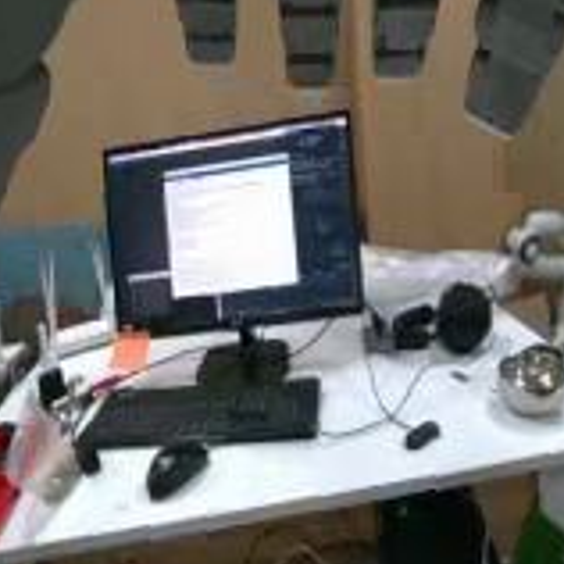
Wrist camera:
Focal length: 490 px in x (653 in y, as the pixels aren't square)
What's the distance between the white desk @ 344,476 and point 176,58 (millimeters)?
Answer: 2271 mm.
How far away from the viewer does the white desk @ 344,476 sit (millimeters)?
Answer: 758 mm.
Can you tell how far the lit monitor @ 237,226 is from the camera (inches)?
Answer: 41.5 in.
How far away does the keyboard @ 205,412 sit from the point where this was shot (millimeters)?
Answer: 934 mm.
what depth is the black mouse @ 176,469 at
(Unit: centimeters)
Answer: 78.1 cm.
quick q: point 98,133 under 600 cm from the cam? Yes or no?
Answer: Yes.
